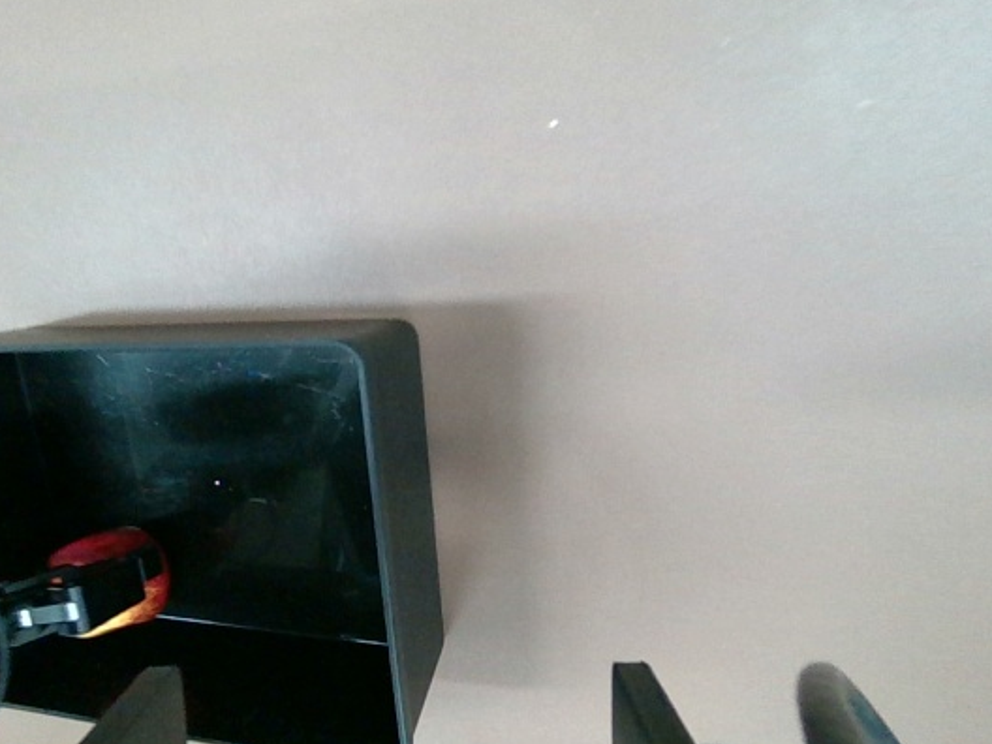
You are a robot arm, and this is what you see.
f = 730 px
The Euclidean distance from the gripper fingertips to the box at pixel (x=404, y=523) is 22 cm.
Distance from the claw tips to the apple at pixel (x=156, y=585) is estimated at 38 cm.
